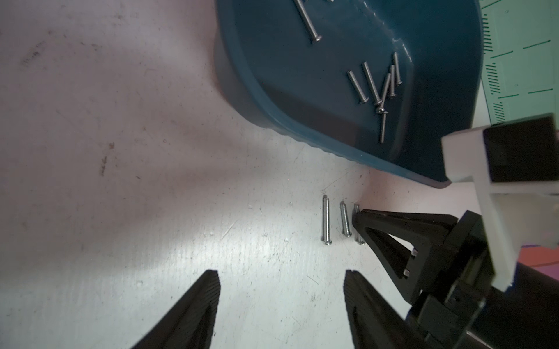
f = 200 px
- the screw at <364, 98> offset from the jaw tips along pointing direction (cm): 14.2
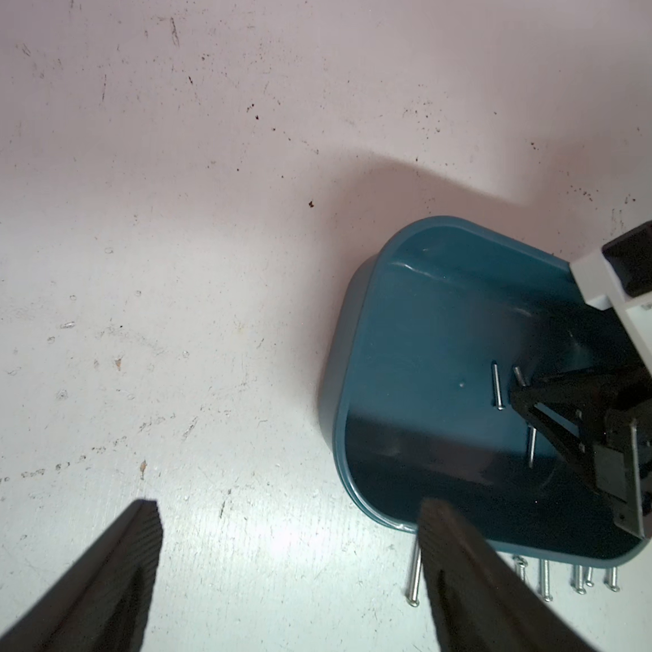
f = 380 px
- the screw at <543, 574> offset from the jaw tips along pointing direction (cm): 11.9
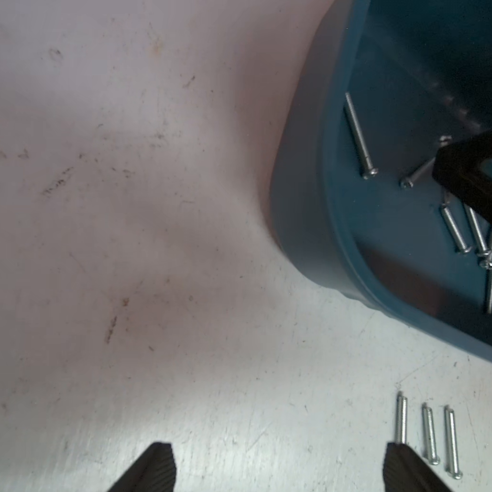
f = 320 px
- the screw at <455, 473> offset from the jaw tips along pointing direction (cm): 7.5
